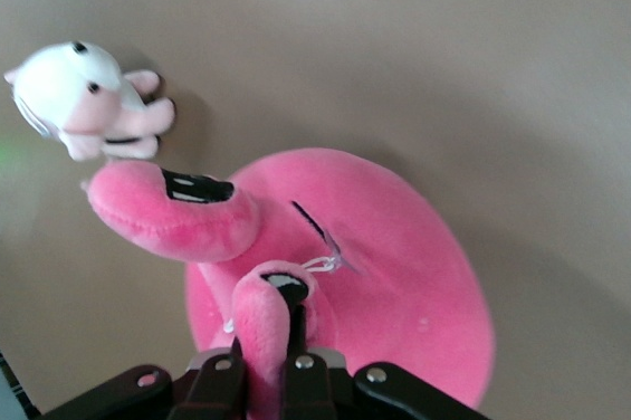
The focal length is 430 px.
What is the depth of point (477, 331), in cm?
18.2
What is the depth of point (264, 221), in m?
0.181
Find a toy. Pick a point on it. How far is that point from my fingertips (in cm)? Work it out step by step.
Where the fingertips would meet: pixel (274, 327), depth: about 16.4 cm
Toy: pixel (73, 95), depth: about 44.6 cm
Forward = object depth - fingertip depth = 44.6 - 16.4 = 28.2 cm
Right of the fingertips: about -22.8 cm
Down from the fingertips: about -13.8 cm
Total distance = sqrt(forward^2 + right^2 + down^2) = sqrt(28.2^2 + (-22.8)^2 + (-13.8)^2) = 38.8 cm
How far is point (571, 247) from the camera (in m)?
0.344
